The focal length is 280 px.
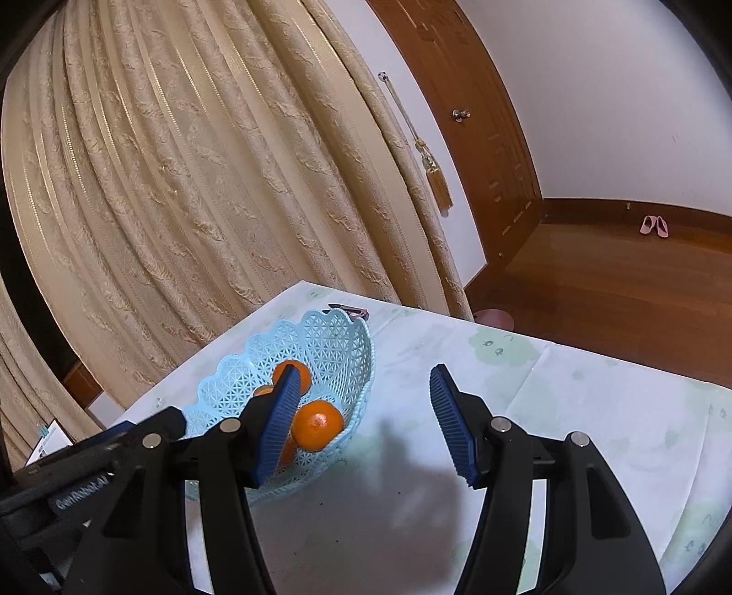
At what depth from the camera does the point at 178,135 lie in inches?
21.36

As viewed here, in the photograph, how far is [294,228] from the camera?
0.76 m

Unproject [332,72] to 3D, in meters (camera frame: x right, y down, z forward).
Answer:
(-0.096, -0.721, 0.670)

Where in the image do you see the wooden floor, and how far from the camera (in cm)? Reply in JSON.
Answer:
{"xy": [595, 298], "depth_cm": 106.8}

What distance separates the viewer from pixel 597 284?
3.677 feet

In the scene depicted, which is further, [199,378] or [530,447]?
[199,378]

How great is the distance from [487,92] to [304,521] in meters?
2.12

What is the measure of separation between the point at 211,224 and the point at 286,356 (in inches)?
18.40

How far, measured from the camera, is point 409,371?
9.39 inches

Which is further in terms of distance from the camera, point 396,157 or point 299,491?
point 396,157

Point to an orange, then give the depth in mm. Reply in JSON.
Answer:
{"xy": [317, 426], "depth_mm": 190}

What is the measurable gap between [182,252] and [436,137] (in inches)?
45.85

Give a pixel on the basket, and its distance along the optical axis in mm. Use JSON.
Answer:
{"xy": [330, 348], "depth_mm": 280}

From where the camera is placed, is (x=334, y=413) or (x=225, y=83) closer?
(x=334, y=413)

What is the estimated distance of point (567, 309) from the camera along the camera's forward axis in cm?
112.5

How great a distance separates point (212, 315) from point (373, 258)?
0.52 meters

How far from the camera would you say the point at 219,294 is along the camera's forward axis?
722 mm

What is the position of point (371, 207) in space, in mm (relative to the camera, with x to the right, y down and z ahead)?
(28, -294, 860)

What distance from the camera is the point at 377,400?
22.7cm

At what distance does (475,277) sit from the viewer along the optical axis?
1.43 meters
